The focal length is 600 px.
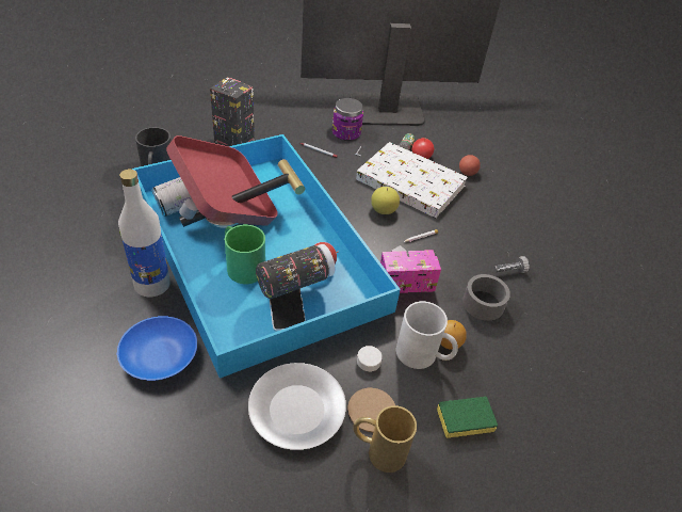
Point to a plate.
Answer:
(296,405)

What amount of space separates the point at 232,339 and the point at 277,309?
4.52 inches

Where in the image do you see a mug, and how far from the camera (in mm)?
(244,261), 1282 mm

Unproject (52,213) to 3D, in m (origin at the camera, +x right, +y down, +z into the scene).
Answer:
(-0.689, -0.101, 1.442)

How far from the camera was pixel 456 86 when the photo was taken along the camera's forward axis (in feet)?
6.606

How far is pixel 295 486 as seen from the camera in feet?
3.375

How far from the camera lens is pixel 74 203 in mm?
1474

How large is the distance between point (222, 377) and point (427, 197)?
0.705 metres

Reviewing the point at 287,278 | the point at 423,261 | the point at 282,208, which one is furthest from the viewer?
the point at 282,208

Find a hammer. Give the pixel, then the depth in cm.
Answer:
[261, 189], 143.9 cm

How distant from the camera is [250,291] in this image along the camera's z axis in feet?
4.326

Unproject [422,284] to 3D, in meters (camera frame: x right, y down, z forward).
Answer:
(0.181, 0.063, 1.342)

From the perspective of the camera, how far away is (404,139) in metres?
1.723

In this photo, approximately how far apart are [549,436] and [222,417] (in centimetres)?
61.2

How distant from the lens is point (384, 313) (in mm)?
1295

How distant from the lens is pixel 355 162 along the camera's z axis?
5.506 feet

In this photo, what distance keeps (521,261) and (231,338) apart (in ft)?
2.256

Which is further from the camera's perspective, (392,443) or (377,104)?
(377,104)

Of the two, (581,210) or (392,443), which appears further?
(581,210)

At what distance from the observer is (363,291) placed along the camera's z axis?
1.345 m
